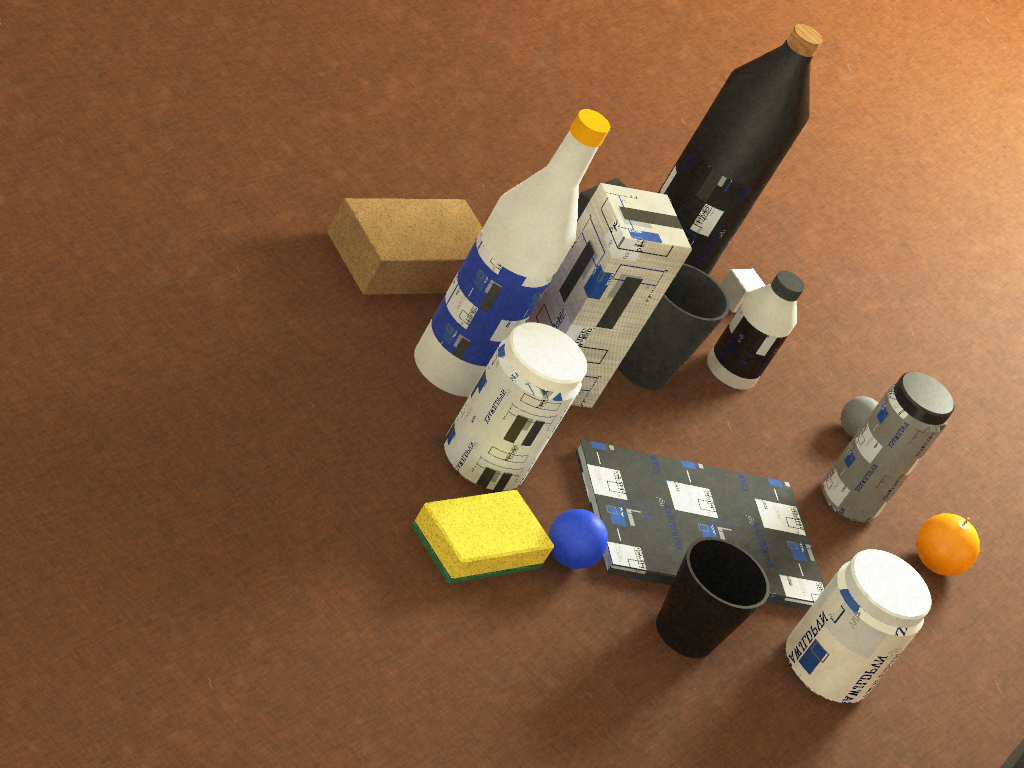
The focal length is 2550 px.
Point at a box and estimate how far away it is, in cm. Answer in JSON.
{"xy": [613, 278], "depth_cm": 227.5}
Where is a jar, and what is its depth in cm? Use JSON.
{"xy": [887, 447], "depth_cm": 238.3}
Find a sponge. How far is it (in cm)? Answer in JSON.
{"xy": [482, 536], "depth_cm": 215.1}
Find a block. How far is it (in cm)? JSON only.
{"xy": [740, 286], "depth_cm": 260.2}
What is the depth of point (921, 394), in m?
2.368
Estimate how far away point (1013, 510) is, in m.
2.579
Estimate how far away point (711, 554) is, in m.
2.208
